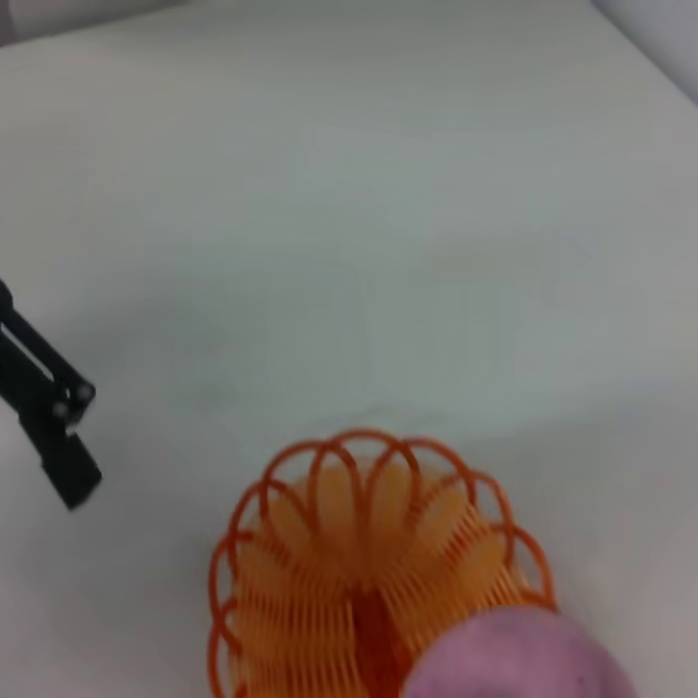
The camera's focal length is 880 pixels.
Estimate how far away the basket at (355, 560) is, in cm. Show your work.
True size ≈ 13.2 cm
Edge pixels: (211, 563), (547, 563)
Size in the image = 547 - 211 = 336 px
Distance from the camera = focal length · true size / size in the image = 880 · 13.2 / 336 = 34.6 cm
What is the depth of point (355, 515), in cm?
36.9
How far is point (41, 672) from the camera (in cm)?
35.0
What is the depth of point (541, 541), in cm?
37.6
